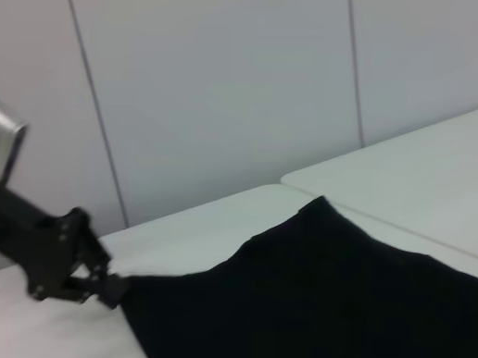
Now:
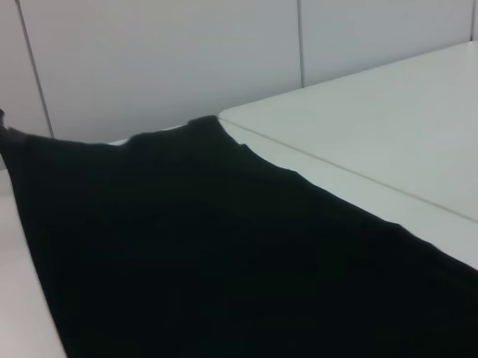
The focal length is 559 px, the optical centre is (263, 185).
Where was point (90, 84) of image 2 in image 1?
[156, 155]
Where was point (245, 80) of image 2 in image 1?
[303, 142]
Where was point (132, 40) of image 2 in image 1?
[195, 111]
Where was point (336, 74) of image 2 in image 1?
[394, 130]
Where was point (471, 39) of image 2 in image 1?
out of view
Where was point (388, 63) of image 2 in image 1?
[447, 116]
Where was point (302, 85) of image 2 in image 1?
[362, 143]
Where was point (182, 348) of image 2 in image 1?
out of view
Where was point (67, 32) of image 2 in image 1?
[134, 108]
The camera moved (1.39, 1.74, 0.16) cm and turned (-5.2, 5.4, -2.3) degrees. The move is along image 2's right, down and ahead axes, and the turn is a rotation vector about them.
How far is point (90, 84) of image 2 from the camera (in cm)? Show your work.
Match in image 1: (156, 155)
Lens distortion: small
With the camera's turn undone = (156, 155) rotated by (5.2, -5.4, 2.3) degrees = (101, 97)
Disparity in y = 97 − 84 = 13 px
Pixels from centre = 97 − 185 = -88 px
Depth = (focal length × move down − pixels from centre × move ahead) ÷ disparity = (559 × 1.74 − (-88) × 0.16) ÷ 13 = (972.66 − (-14.08)) ÷ 13 = 986.74 ÷ 13 = 75.9 cm
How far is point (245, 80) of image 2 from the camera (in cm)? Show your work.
Match in image 1: (303, 142)
Lens distortion: small
With the camera's turn undone = (303, 142) rotated by (5.2, -5.4, 2.3) degrees = (253, 91)
Disparity in y = 91 − 80 = 11 px
Pixels from centre = 91 − 185 = -94 px
Depth = (focal length × move down − pixels from centre × move ahead) ÷ disparity = (559 × 1.74 − (-94) × 0.16) ÷ 11 = (972.66 − (-15.04)) ÷ 11 = 987.7 ÷ 11 = 89.8 cm
